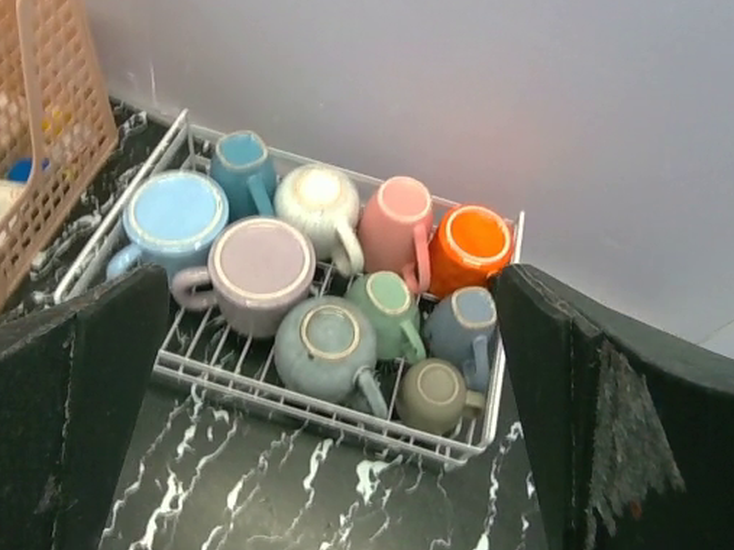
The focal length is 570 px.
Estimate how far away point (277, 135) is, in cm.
76.3
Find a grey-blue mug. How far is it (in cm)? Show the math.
Pixel: (242, 164)
Edges: (219, 182), (274, 169)
Span in pixels = sqrt((274 - 219)^2 + (182 - 169)^2) = 57 px
Physical span ≈ 5.9 cm
Depth = focal length * physical span / span in pixels = 570 * 5.9 / 57 = 59.0 cm
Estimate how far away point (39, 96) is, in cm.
57.7
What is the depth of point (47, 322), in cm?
9.8
